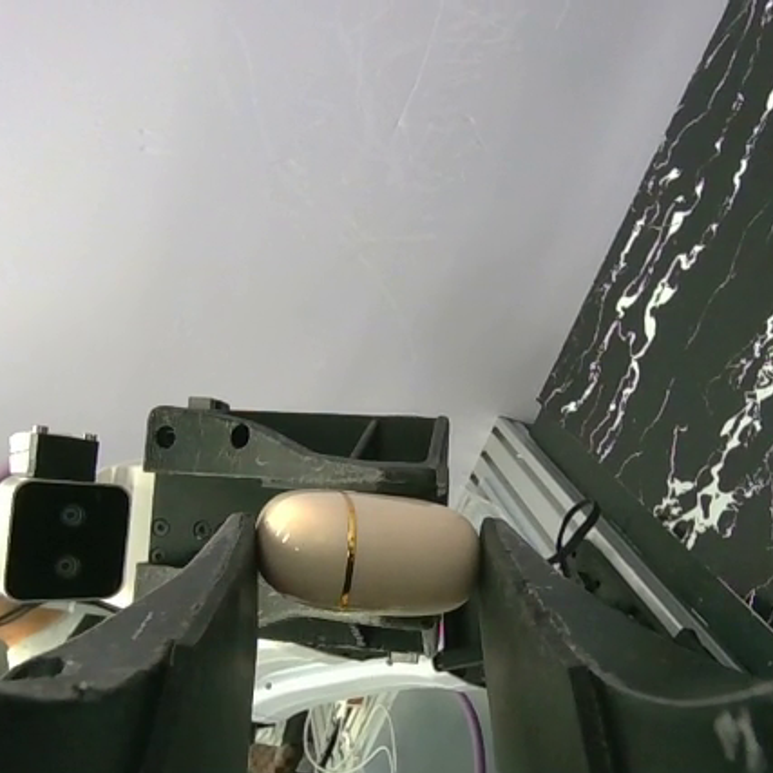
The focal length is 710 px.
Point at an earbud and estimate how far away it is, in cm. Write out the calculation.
Location: (337, 551)
Endpoints: (257, 541), (476, 566)
Size in the image = sqrt((476 - 257)^2 + (566 - 541)^2) = 220 px
Physical size: about 4.2 cm
Distance = focal length * physical size / size in the image = 710 * 4.2 / 220 = 13.6 cm
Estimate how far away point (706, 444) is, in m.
0.488
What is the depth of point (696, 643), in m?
0.452
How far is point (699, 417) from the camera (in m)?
0.501
